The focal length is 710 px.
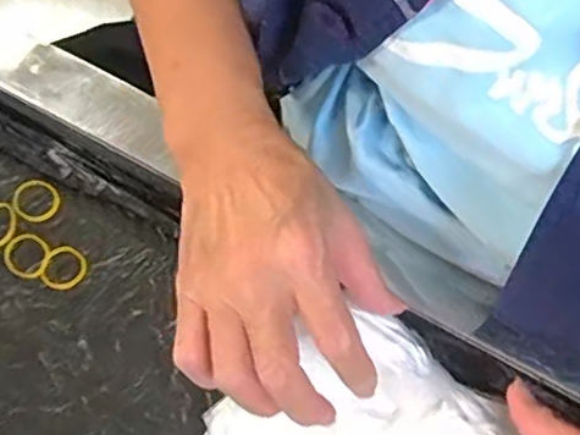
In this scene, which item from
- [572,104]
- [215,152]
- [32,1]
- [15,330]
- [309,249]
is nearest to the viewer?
[572,104]

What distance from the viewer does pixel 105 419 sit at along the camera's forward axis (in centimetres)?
39.3

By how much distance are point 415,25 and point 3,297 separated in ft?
0.97

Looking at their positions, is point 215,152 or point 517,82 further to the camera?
point 215,152

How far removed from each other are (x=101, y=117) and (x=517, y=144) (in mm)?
239

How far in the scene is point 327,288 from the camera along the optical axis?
0.29 m

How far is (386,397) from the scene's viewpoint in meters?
0.34

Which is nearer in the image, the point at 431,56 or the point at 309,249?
the point at 431,56

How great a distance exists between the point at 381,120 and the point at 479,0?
13.9 centimetres

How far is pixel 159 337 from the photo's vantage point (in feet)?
1.33

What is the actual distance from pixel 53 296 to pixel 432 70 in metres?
0.27

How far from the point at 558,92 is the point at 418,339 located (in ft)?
0.58

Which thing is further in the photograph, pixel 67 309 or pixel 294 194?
pixel 67 309

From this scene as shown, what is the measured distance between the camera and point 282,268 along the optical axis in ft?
0.96

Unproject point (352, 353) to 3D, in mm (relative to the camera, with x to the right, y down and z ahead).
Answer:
(27, 58, 299)

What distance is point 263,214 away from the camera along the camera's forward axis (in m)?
0.30

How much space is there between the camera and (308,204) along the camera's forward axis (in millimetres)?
302

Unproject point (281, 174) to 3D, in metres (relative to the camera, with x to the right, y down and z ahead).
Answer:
(-0.003, -0.019, 0.310)

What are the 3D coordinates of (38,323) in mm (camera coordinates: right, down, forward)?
(-143, 61, 410)

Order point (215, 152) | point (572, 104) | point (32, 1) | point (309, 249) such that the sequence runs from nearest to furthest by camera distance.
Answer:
point (572, 104), point (309, 249), point (215, 152), point (32, 1)

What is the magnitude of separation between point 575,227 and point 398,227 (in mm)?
135

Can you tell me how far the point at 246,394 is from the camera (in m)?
0.30

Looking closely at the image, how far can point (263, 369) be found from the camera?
0.950 feet
